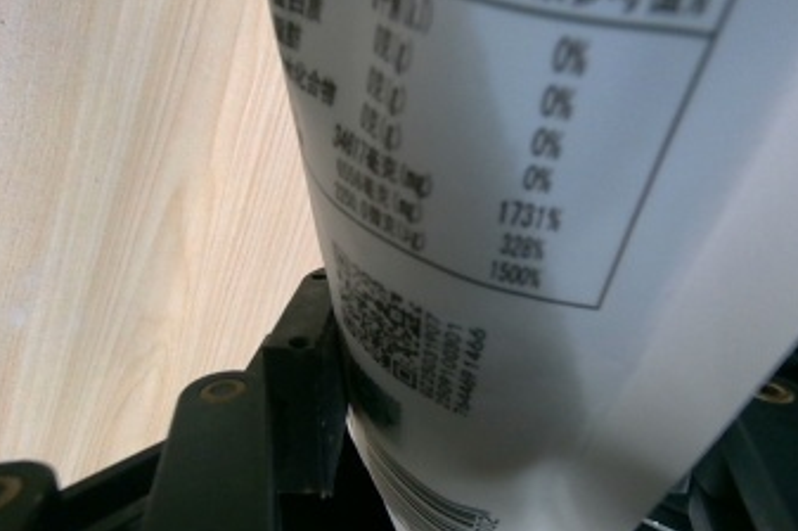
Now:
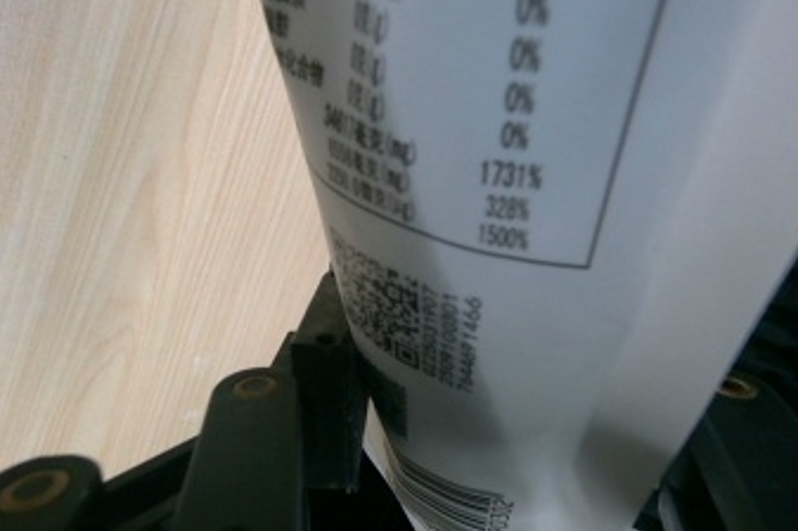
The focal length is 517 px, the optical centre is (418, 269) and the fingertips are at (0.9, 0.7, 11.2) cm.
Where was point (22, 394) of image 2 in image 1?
[62, 414]
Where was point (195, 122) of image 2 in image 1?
[220, 138]
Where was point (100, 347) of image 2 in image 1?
[134, 364]
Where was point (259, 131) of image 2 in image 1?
[281, 144]
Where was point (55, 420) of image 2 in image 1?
[94, 438]
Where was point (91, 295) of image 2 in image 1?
[124, 314]
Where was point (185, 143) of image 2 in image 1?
[211, 159]
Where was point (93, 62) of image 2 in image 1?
[121, 85]
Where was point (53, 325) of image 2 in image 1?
[89, 345]
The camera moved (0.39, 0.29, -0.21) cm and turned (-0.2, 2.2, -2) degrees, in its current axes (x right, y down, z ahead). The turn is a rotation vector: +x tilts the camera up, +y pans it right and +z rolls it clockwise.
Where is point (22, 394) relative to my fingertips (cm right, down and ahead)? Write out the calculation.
Same point in image 1: (62, 414)
Lens distortion: small
Corrected for the turn = (62, 414) rotated by (0.2, -2.2, 2) degrees = (27, 403)
Parallax in y = 403 - 394 = 9 px, too small to triangulate
Estimated depth: about 19.5 cm
Right of the camera: about -15.1 cm
Down from the camera: about 4.8 cm
From the fingertips = (right, down, depth) - fingertips = (-15.1, 4.8, 19.5) - (0.9, 0.7, 11.2) = (-16.0, 4.1, 8.3) cm
If I closed now, would that point be between the fingertips? no
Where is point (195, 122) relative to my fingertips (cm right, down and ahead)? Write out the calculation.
Same point in image 1: (220, 138)
Lens distortion: small
Corrected for the turn = (220, 138) rotated by (0.2, -2.2, 2) degrees = (202, 127)
Parallax in x = 202 - 195 = 7 px, too small to triangulate
Estimated depth: about 22.1 cm
Right of the camera = (x - centre x) * depth / focal length = (195 - 418) * 22.1 / 517 = -9.5 cm
Down from the camera = (y - centre y) * depth / focal length = (122 - 269) * 22.1 / 517 = -6.3 cm
From the fingertips = (right, down, depth) - fingertips = (-9.5, -6.3, 22.1) - (0.9, 0.7, 11.2) = (-10.4, -7.0, 10.9) cm
If I closed now, would that point be between the fingertips? no
